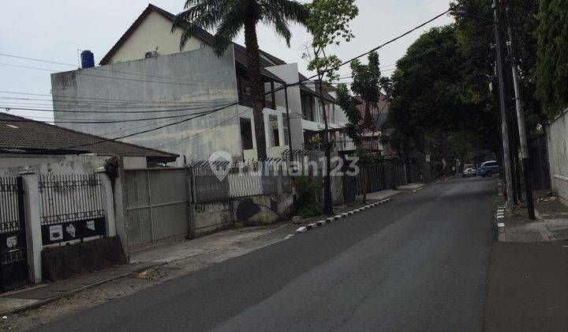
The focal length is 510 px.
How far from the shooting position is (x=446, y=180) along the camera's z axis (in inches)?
2311

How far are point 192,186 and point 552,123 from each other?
13819mm

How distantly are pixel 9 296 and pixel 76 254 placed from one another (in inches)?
84.2

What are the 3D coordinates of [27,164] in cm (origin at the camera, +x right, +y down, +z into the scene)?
(-842, -6, 1686)

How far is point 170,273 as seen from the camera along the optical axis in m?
11.1

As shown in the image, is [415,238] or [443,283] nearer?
[443,283]

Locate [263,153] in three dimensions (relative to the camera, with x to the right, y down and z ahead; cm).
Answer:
(-92, -56, 2350)

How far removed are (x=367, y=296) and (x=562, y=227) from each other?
7.96 m

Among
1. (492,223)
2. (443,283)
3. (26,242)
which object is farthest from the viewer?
(492,223)

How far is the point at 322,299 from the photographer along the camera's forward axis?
7012mm

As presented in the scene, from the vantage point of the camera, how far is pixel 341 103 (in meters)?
31.1

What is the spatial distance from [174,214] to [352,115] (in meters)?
16.9

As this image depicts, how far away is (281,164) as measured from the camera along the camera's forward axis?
2247 centimetres

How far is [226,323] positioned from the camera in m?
6.13

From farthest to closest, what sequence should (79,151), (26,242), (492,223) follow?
(79,151), (492,223), (26,242)

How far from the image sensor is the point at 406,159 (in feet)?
180

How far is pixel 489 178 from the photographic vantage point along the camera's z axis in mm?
54438

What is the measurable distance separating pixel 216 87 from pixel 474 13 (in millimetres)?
13954

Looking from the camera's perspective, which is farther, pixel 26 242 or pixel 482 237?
pixel 482 237

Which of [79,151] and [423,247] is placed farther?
[79,151]

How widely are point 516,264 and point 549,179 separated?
1880 centimetres

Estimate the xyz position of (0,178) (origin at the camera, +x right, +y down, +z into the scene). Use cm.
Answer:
(-540, 23, 979)

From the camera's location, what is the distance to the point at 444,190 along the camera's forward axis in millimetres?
35000
